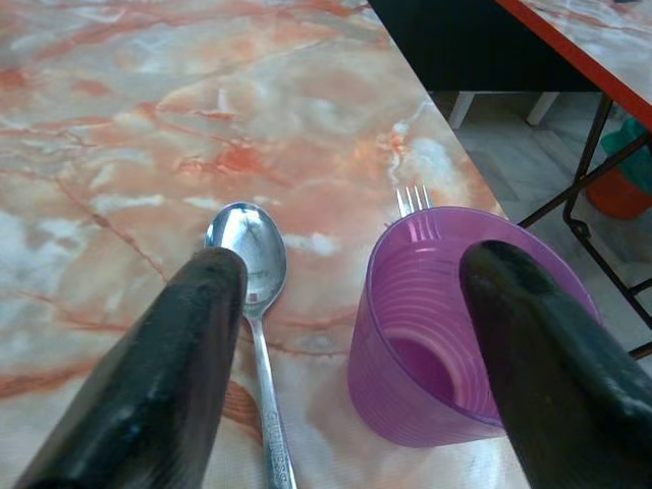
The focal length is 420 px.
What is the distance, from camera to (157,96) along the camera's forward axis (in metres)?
0.302

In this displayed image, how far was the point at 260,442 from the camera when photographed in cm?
16.6

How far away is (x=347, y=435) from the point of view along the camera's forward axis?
172 millimetres

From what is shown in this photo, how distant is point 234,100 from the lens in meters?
0.309

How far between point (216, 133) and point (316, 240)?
112 millimetres

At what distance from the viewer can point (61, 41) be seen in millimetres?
332

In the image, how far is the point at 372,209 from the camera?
256 mm

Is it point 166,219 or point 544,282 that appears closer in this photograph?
point 544,282

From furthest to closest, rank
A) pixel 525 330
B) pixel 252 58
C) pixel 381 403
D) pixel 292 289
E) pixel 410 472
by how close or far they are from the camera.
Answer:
pixel 252 58
pixel 292 289
pixel 410 472
pixel 381 403
pixel 525 330

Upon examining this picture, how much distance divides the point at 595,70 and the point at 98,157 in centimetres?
50.4

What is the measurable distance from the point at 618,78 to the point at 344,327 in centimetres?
43.1

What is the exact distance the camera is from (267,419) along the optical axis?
0.556 ft

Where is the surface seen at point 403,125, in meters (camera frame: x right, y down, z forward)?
(0.060, -0.091, 0.316)

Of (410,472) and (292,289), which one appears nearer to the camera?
(410,472)

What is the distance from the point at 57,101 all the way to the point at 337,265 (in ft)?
0.752

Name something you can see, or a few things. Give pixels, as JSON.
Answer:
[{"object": "spoon", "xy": [253, 295]}]

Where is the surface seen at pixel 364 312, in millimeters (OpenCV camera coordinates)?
(12, 21, 124)

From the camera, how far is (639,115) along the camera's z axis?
0.422m
